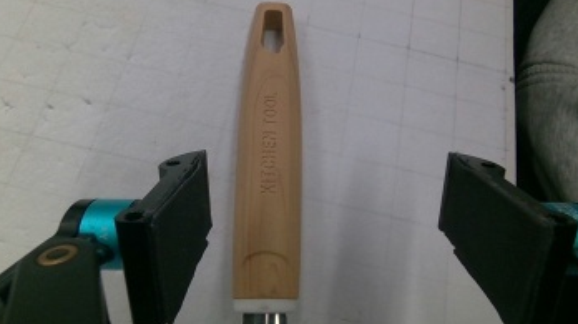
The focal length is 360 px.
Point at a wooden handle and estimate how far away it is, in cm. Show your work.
Pixel: (268, 203)
Edges: (238, 150), (299, 151)
Size in the image = sqrt((299 - 238)^2 + (151 - 150)^2) = 61 px
Real size ≈ 2.1 cm
Depth = focal length * real size / size in the image = 360 * 2.1 / 61 = 12.4 cm
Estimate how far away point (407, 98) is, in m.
0.154
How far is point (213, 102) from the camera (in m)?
0.146
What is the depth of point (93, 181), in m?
0.131
